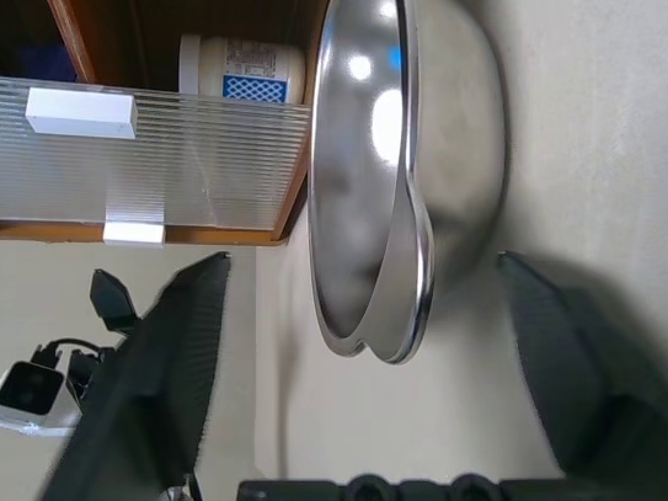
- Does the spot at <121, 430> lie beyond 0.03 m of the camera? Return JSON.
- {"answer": true}
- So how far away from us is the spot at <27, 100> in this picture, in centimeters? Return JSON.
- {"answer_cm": 27.8}
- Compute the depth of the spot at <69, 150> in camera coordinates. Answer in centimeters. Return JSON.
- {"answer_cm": 32.8}
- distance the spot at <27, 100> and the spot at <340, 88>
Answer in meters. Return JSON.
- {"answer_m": 0.191}
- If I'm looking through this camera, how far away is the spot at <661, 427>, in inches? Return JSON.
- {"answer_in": 2.6}
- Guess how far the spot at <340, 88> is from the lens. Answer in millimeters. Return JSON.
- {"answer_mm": 231}
